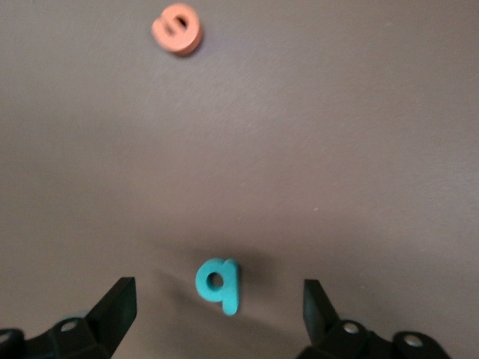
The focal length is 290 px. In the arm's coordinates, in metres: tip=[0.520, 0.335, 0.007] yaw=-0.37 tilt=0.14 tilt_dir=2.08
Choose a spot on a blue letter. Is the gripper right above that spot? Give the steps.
Blue letter: at (227, 293)
Going straight down, the gripper lands at: (223, 282)
Error right in the image ≈ 0.002 m
Error up in the image ≈ -0.007 m
Image right, in the arm's axes = (cos(yaw), sin(yaw)) = (cos(-0.37), sin(-0.37)) = (0.932, -0.362)
Image up, in the arm's axes = (-sin(yaw), cos(yaw)) = (0.362, 0.932)
Move = error right × image right + error up × image up = 0.002 × (0.932, -0.362) + (-0.007) × (0.362, 0.932) = (-0.001, -0.007) m
Target = tip + move = (0.520, 0.335) + (-0.001, -0.007) = (0.519, 0.328) m
Length of the move = √((-0.001)² + (-0.007)²) = 0.007 m
Lined up (within 0.02 m)? 0.007 < 0.02, so yes
